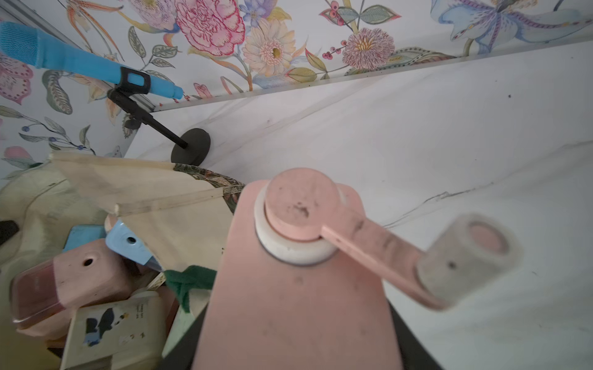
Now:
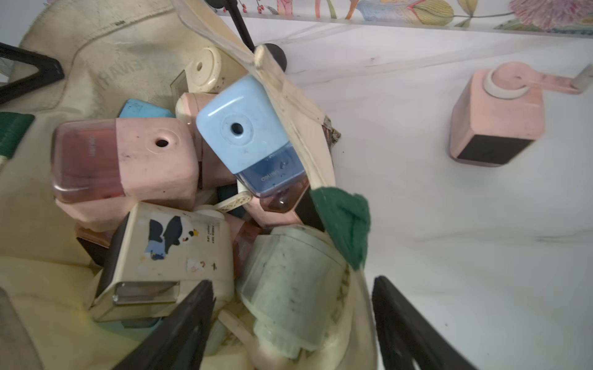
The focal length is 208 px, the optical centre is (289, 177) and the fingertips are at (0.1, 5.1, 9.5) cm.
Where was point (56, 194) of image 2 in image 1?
[16, 325]
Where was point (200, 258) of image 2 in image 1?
[130, 333]
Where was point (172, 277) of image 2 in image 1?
[106, 354]
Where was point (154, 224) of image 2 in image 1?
[90, 320]
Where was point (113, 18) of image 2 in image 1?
[46, 183]
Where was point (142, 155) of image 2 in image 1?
[73, 277]
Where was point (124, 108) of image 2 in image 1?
[69, 235]
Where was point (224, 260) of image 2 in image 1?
[152, 327]
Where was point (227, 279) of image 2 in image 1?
[155, 341]
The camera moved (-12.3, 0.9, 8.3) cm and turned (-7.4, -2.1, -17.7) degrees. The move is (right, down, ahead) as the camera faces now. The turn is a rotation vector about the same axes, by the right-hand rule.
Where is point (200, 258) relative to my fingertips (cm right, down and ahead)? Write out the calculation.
Match in image 1: (130, 333)
Lens distortion: small
Corrected for the turn = (130, 333) rotated by (7.4, 2.1, 17.7) degrees = (120, 244)
Parallax in x = 120 − 200 = -80 px
Pixels from centre = 120 − 289 = -169 px
Depth = (focal length × move right − pixels from centre × move ahead) ÷ parallax = (208 × (-12.3) − (-169) × 8.3) ÷ (-80) = (-2558.4 − (-1402.7)) ÷ (-80) = -1155.7 ÷ (-80) = 14.4 cm
Right of the camera ≈ -6.2 cm
Down from the camera ≈ 5.3 cm
From the fingertips = (right, down, depth) − fingertips = (-6.2, 5.3, 14.4) − (0.1, 5.1, 9.5) = (-6.3, 0.2, 4.9) cm
Between the fingers? no
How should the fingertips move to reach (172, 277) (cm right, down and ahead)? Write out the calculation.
Match in image 1: (106, 354)
Lens distortion: small
Corrected for the turn = (106, 354) rotated by (7.4, 2.1, 17.7) degrees = (96, 254)
Parallax in x = 96 − 172 = -76 px
Pixels from centre = 96 − 289 = -193 px
Depth = (focal length × move right − pixels from centre × move ahead) ÷ parallax = (208 × (-12.3) − (-193) × 8.3) ÷ (-76) = (-2558.4 − (-1601.9)) ÷ (-76) = -956.5 ÷ (-76) = 12.6 cm
Right of the camera ≈ -7.1 cm
Down from the camera ≈ 5.7 cm
From the fingertips = (right, down, depth) − fingertips = (-7.1, 5.7, 12.6) − (0.1, 5.1, 9.5) = (-7.2, 0.6, 3.1) cm
Between the fingers? no
